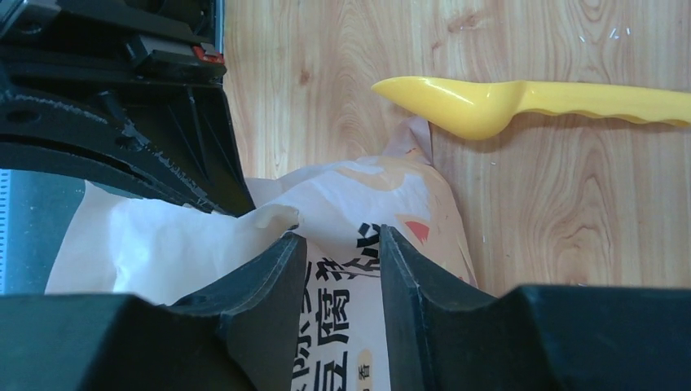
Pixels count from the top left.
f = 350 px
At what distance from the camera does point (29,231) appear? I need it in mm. 573
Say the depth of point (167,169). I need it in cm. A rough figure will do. 15
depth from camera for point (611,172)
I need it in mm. 271
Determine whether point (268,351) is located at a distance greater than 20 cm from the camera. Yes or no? No.
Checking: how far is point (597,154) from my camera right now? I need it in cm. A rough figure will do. 27
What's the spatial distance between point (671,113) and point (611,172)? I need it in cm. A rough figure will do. 5
